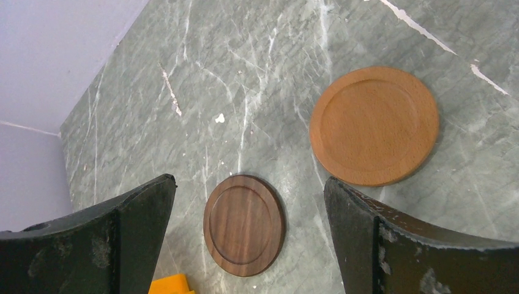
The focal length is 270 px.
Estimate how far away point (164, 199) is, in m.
0.133
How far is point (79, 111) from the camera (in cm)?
48.0
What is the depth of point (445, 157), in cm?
17.0
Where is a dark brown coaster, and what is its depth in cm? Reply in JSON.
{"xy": [243, 218], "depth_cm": 24.0}
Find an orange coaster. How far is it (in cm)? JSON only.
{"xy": [375, 120], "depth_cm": 19.2}
